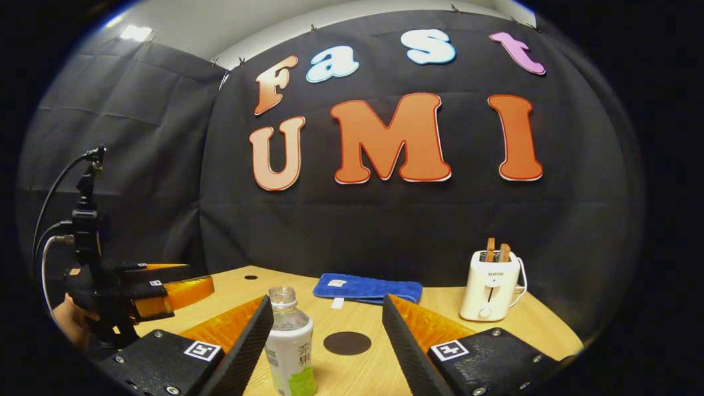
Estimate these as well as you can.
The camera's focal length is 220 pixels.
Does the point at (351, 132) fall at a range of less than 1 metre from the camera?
yes
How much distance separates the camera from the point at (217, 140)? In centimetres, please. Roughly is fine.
around 98 centimetres
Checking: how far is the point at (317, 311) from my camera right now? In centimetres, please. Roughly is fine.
around 49 centimetres
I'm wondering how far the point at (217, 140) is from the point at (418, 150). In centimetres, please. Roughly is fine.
around 104 centimetres
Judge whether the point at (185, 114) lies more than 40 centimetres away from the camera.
yes
